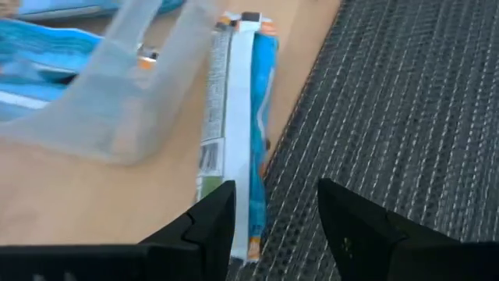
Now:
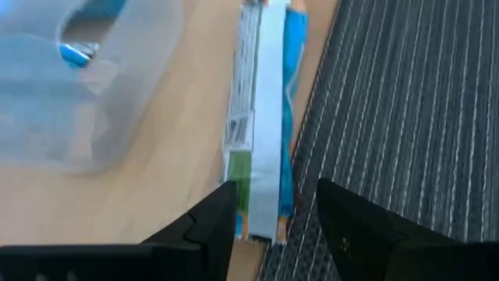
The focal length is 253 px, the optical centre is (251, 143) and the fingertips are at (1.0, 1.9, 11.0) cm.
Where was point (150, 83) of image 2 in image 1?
[184, 84]
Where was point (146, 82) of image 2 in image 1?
[181, 82]
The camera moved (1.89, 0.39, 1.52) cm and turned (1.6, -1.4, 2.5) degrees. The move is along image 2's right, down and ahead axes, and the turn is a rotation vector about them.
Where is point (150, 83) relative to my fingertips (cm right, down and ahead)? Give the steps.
In image 1: (184, 84)
Lens distortion: small
With the camera's turn undone = (184, 84) rotated by (-1.6, 1.4, -2.5) degrees = (189, 95)
Parallax in x = 189 - 150 = 39 px
Pixels from centre = 189 - 251 = -62 px
Depth = (focal length × move right - pixels from centre × move ahead) / parallax = (253 × 1.89 - (-62) × 1.52) / 39 = (478.17 - (-94.24)) / 39 = 572.41 / 39 = 14.7 cm
Right of the camera = (x - centre x) × depth / focal length = (150 - 251) × 14.7 / 253 = -5.9 cm
Down from the camera = (y - centre y) × depth / focal length = (83 - 143) × 14.7 / 253 = -3.5 cm
Offset = (right, down, depth) - fingertips = (-5.9, -3.5, 14.7) - (1.0, 1.9, 11.0) = (-6.9, -5.4, 3.7) cm
If I closed now, would that point be between the fingertips? no
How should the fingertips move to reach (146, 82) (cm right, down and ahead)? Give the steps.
In image 1: (181, 82)
Lens distortion: small
With the camera's turn undone = (181, 82) rotated by (-1.6, 1.4, -2.5) degrees = (186, 93)
Parallax in x = 186 - 146 = 40 px
Pixels from centre = 186 - 251 = -65 px
Depth = (focal length × move right - pixels from centre × move ahead) / parallax = (253 × 1.89 - (-65) × 1.52) / 40 = (478.17 - (-98.8)) / 40 = 576.97 / 40 = 14.4 cm
Right of the camera = (x - centre x) × depth / focal length = (146 - 251) × 14.4 / 253 = -6.0 cm
Down from the camera = (y - centre y) × depth / focal length = (82 - 143) × 14.4 / 253 = -3.5 cm
Offset = (right, down, depth) - fingertips = (-6.0, -3.5, 14.4) - (1.0, 1.9, 11.0) = (-7.0, -5.4, 3.4) cm
If I closed now, would that point be between the fingertips? no
